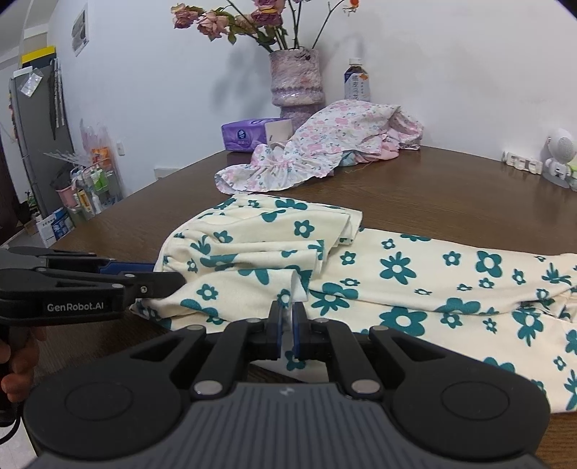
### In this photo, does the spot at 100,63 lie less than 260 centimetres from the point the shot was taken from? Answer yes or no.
Yes.

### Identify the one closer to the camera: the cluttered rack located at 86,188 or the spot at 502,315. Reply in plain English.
The spot at 502,315, I think.

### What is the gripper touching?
It is pinching a fold of cream cloth with a teal flower print.

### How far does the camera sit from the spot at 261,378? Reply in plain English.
Looks like 14.3 centimetres.

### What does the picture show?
Black gripper jaws are at a cream cloth with teal flowers on a dark brown table, with a pink floral cloth, a purple box and a vase of flowers behind it.

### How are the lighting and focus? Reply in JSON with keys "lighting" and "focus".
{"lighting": "bright and even", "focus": "mostly sharp"}

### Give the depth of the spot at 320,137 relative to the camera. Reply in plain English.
45.5 centimetres or so.

